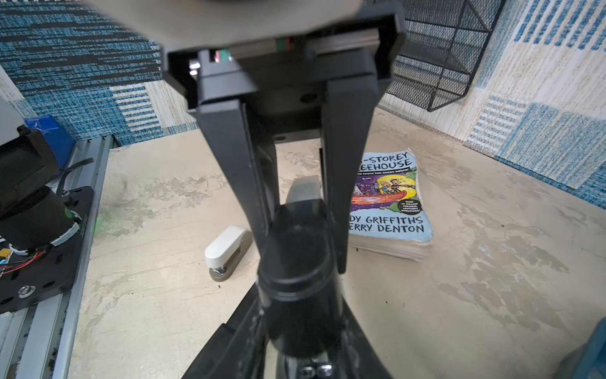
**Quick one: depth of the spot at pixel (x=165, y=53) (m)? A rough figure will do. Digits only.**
0.09

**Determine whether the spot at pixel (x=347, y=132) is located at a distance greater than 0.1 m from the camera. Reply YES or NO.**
NO

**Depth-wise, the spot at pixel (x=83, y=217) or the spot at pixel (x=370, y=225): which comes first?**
spot at pixel (x=370, y=225)

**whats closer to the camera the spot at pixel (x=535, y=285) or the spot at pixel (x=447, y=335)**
spot at pixel (x=447, y=335)

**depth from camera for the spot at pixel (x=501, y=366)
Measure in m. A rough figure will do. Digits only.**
0.20

